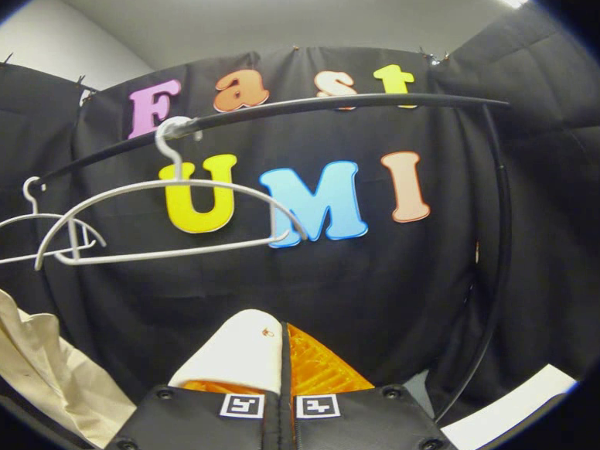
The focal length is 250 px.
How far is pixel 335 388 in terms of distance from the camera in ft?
0.260

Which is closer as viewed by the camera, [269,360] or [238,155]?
[269,360]

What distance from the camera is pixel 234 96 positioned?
32.87 inches

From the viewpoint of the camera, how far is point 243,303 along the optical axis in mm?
838

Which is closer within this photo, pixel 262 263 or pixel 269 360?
pixel 269 360

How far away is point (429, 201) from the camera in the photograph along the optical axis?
859 millimetres

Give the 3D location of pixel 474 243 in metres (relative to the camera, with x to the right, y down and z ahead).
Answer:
(0.729, 0.088, 0.838)

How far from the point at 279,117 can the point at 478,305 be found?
118.2 centimetres

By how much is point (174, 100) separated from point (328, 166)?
71.8 cm

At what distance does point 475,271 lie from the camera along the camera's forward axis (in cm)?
83.1

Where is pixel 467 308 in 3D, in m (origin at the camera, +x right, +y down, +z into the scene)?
(0.757, 0.419, 0.857)

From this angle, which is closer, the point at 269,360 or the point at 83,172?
the point at 269,360

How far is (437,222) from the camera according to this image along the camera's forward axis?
2.827 feet

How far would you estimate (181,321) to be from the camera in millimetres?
823

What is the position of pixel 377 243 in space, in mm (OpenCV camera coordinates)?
(281, 78, 856)

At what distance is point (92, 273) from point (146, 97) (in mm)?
920

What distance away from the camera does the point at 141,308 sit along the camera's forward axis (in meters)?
0.807

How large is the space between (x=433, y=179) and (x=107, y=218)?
4.320 feet

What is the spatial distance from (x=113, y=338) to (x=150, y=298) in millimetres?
375

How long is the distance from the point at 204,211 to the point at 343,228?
49.6 cm

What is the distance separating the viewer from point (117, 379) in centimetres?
75.0
